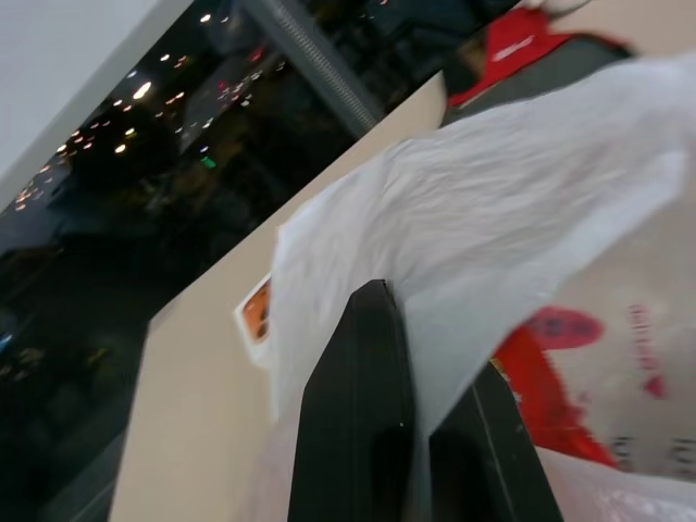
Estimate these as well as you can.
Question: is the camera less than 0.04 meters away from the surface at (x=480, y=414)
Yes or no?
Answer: No.

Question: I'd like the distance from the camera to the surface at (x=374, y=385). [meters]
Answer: 0.064 meters.

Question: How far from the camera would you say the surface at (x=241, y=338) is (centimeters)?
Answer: 49.3 centimeters.

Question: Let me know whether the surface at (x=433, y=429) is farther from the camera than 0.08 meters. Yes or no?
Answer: No.

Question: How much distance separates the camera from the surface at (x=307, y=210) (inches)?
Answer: 6.7 inches.

